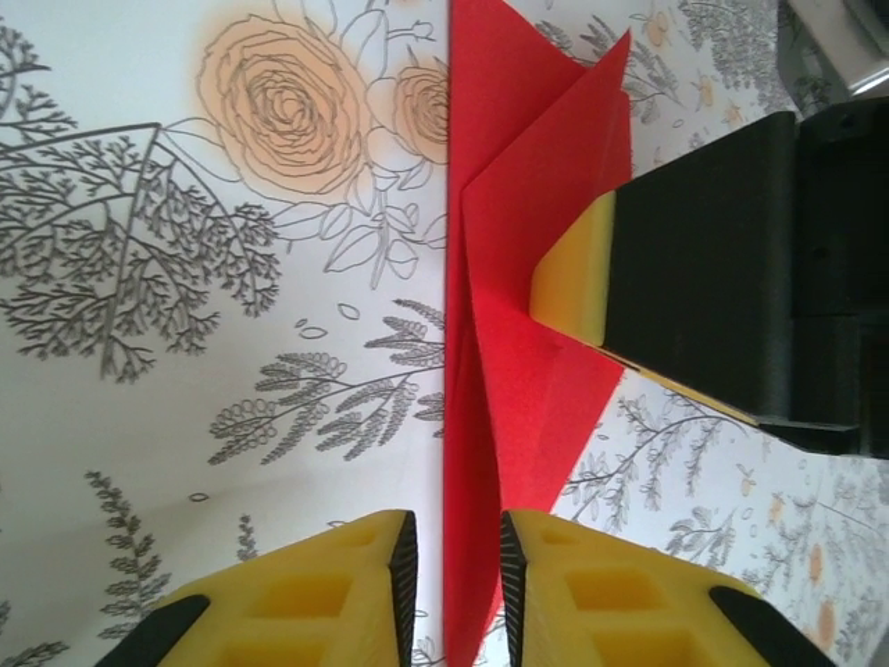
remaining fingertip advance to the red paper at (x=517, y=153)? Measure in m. About 0.102 m along the axis.
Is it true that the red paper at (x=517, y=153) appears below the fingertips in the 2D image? No.
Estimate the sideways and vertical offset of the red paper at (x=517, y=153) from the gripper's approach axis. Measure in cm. It's 1.8 cm right and 5.0 cm up in the gripper's frame.
